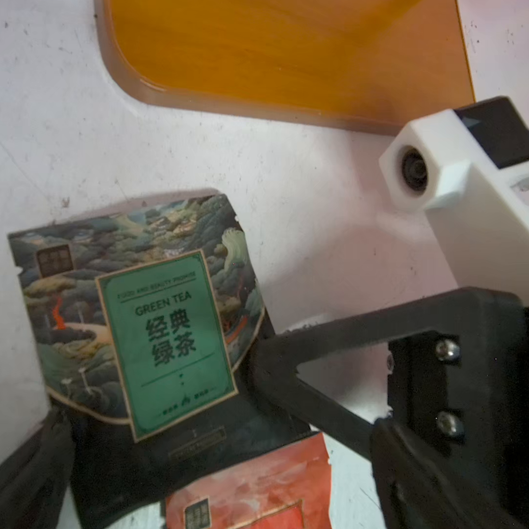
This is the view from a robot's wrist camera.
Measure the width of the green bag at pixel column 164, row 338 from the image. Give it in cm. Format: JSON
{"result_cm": 8.1}

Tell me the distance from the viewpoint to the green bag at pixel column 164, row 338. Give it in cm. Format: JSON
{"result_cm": 11.0}

